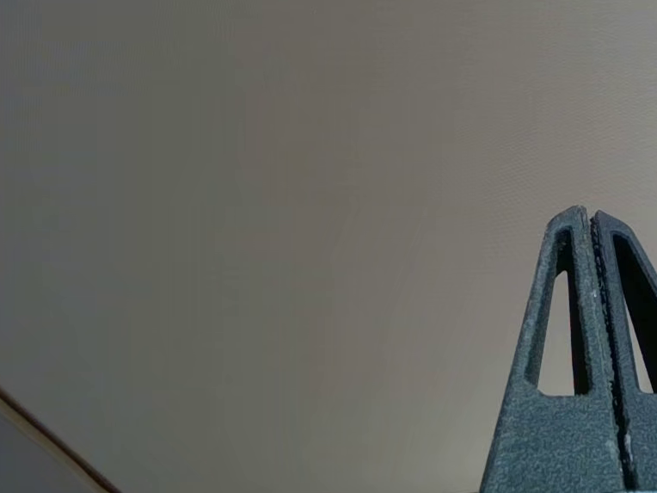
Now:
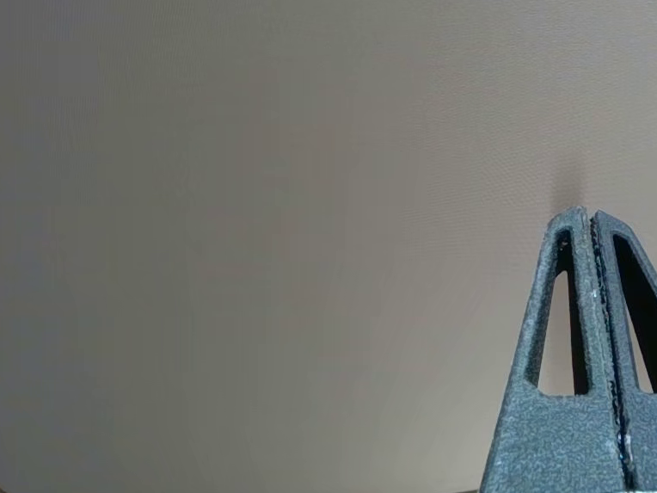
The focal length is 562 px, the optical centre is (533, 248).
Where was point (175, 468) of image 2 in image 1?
[267, 453]
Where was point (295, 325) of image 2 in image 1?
[413, 312]
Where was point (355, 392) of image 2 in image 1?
[458, 381]
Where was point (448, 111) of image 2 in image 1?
[607, 98]
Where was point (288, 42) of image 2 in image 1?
[466, 23]
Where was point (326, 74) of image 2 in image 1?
[496, 57]
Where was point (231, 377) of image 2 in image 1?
[340, 362]
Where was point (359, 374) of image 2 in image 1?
[465, 363]
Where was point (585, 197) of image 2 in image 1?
out of view
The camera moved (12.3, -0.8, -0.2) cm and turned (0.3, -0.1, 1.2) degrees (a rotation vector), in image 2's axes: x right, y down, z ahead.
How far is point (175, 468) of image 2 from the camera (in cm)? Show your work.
Match in image 1: (267, 453)
Lens distortion: small
With the camera's turn undone = (267, 453) rotated by (-0.3, 0.1, -1.2) degrees = (272, 462)
Parallax in x = 272 - 175 = 97 px
Pixels from centre = 272 - 533 = -261 px
Depth = (focal length * move right - pixels from centre * move ahead) / parallax = (562 * 12.3 - (-261) * (-0.2)) / 97 = (6912.6 - 52.2) / 97 = 6860.4 / 97 = 70.7 cm
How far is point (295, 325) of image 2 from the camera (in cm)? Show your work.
Match in image 1: (413, 312)
Lens distortion: small
With the camera's turn undone = (413, 312) rotated by (-0.3, 0.1, -1.2) degrees = (415, 317)
Parallax in x = 415 - 295 = 120 px
Pixels from centre = 415 - 533 = -118 px
Depth = (focal length * move right - pixels from centre * move ahead) / parallax = (562 * 12.3 - (-118) * (-0.2)) / 120 = (6912.6 - 23.6) / 120 = 6889 / 120 = 57.4 cm
